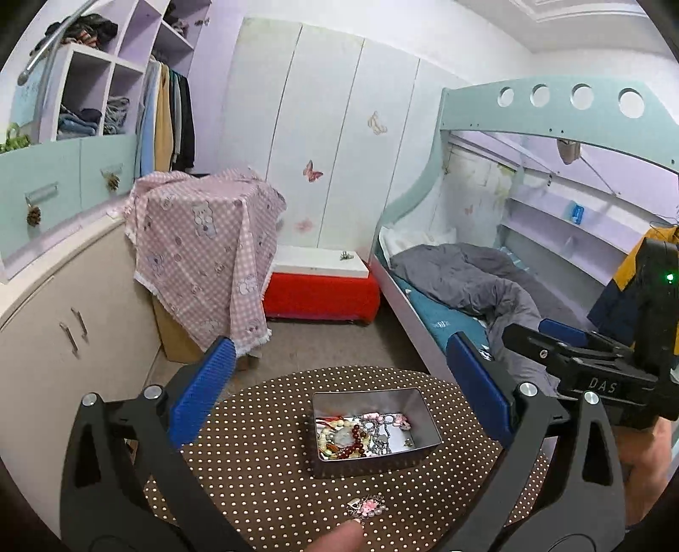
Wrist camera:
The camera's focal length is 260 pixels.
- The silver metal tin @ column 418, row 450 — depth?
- 22.2 cm.
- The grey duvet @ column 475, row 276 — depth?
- 127.7 cm.
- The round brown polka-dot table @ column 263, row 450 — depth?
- 24.9 cm.
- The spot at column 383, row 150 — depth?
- 155.0 cm.
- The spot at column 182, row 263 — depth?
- 85.1 cm.
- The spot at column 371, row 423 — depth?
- 31.4 cm.
